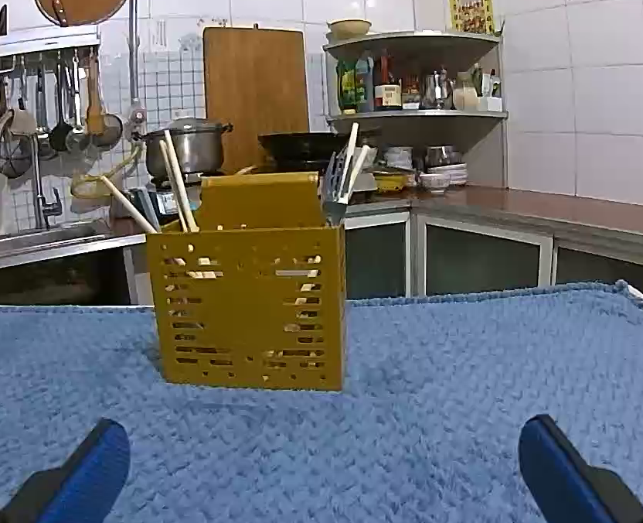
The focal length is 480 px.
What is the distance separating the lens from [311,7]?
73.52 inches

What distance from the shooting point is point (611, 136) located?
1407 mm

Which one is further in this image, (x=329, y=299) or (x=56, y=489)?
(x=329, y=299)

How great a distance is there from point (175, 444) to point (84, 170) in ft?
4.897

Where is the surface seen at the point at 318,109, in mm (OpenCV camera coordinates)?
(-11, -650, 1970)

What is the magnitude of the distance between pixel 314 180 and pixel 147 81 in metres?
1.465

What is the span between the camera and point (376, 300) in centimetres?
56.9

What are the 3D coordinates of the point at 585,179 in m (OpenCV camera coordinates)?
(0.965, -0.306, 1.538)

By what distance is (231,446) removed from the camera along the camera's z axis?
294 mm

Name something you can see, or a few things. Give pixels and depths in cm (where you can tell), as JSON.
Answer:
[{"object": "metal fork", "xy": [331, 193]}, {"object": "blue towel", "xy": [398, 428], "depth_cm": 30.9}, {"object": "yellow slotted utensil caddy", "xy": [251, 305], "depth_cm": 36.0}]

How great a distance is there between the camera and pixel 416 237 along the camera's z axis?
5.077ft

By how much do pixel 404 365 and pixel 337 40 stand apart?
5.918ft

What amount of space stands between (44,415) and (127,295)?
34.59 inches

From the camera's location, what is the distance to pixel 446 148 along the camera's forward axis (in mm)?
1961

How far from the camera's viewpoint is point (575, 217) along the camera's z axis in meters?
1.102

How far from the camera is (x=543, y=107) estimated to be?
1.636 m

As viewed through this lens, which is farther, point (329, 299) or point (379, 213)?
point (379, 213)

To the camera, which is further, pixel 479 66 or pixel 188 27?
pixel 479 66
